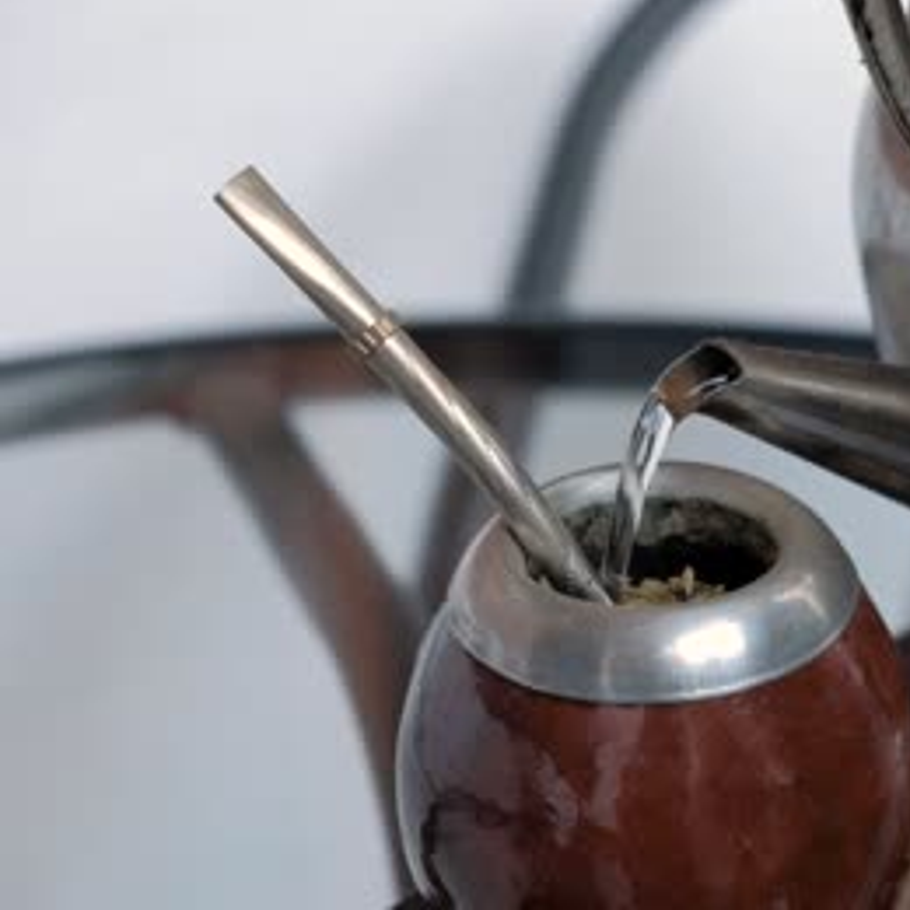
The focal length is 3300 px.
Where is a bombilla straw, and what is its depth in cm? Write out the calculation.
Pixel: (411, 379)
Endpoints: (236, 176), (607, 603)
Span in the image = √((607 − 236)² + (603 − 176)²) = 566 px
Actual span ≈ 9.1 cm
Distance from the camera = focal length × actual span / span in the image = 3300 × 9.1 / 566 = 53.1 cm
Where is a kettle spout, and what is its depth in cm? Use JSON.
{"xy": [904, 435], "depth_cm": 60.1}
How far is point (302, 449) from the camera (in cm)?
76.8
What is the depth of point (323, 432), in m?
0.775
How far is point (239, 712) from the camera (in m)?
0.681
